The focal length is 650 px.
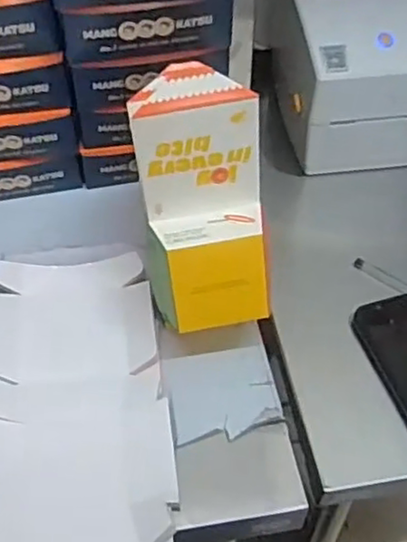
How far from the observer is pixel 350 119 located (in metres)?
0.77

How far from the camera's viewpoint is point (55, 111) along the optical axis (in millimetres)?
757

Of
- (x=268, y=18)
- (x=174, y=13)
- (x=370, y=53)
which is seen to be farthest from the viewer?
(x=268, y=18)

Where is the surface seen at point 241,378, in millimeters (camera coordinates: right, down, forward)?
(39, 110, 660)

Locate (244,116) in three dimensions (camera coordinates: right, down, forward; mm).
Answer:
(34, -130, 569)

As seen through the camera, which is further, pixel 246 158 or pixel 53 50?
pixel 53 50

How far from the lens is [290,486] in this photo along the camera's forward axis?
0.59 m

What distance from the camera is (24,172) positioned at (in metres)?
0.82

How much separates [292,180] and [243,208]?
0.943ft

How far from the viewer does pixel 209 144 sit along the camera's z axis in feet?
1.91

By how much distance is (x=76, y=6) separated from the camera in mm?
654

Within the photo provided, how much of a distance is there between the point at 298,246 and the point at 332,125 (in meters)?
0.17

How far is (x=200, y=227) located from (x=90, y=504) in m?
0.27

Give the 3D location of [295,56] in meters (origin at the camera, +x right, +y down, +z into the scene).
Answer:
(0.108, -0.252, 0.801)

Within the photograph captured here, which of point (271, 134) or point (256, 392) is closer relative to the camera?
point (256, 392)

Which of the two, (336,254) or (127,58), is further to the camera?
(336,254)

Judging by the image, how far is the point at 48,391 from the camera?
0.64m

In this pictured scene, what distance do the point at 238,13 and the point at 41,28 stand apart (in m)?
0.23

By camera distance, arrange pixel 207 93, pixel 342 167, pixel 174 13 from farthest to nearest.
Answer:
pixel 342 167 > pixel 174 13 > pixel 207 93

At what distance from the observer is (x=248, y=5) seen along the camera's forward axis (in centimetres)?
76.9

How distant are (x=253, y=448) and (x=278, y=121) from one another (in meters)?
0.48

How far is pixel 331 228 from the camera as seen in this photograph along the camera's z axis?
875mm

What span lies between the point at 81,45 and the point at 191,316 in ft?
1.01
